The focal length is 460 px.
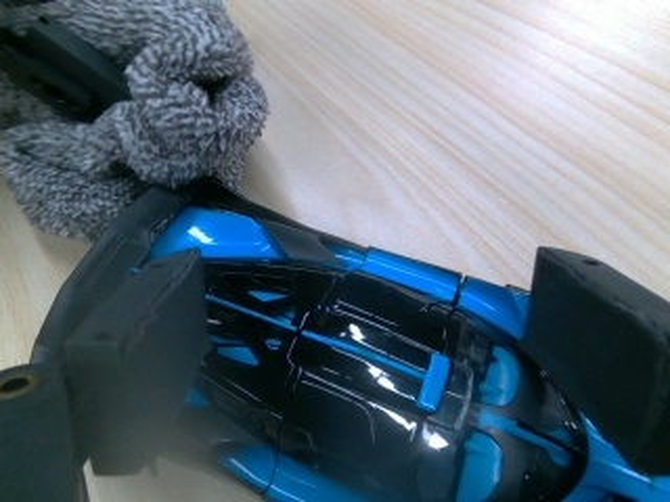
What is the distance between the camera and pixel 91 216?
126 mm

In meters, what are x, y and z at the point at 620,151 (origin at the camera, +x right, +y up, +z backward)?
(0.097, 0.034, -0.156)

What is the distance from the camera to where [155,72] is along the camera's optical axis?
0.11m

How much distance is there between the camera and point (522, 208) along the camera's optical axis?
0.15 m

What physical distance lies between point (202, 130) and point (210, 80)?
0.050ft

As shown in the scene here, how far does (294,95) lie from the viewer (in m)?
0.19

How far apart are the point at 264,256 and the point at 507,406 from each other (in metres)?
0.06

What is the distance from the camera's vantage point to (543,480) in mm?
85

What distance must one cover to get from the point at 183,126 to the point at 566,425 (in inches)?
4.15

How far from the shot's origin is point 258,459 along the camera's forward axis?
0.09 metres

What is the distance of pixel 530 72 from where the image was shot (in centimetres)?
18.0

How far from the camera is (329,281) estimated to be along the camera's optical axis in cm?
10.2

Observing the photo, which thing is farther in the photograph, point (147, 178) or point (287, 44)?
point (287, 44)

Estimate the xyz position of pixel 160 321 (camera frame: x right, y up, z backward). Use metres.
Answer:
(-0.026, -0.011, -0.068)

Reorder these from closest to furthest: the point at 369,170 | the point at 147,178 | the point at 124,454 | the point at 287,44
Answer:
1. the point at 124,454
2. the point at 147,178
3. the point at 369,170
4. the point at 287,44

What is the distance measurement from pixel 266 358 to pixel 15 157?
3.98 inches

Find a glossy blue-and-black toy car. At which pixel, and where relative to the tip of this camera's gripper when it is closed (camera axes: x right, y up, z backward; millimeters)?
(354,354), offset (-3, -12, 22)

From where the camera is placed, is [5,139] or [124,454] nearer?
[124,454]
